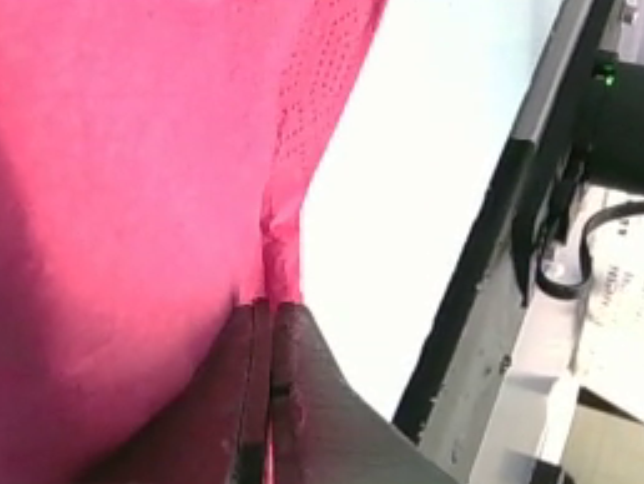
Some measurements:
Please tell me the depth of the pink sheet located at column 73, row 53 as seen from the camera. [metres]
0.07 m.
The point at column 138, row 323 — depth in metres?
0.09 m.
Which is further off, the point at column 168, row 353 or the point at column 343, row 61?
The point at column 343, row 61.
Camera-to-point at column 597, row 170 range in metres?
0.48 m.
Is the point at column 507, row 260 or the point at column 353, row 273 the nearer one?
The point at column 353, row 273.
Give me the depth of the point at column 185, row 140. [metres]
0.10 m.
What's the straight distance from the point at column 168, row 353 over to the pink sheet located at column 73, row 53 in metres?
0.04 m.
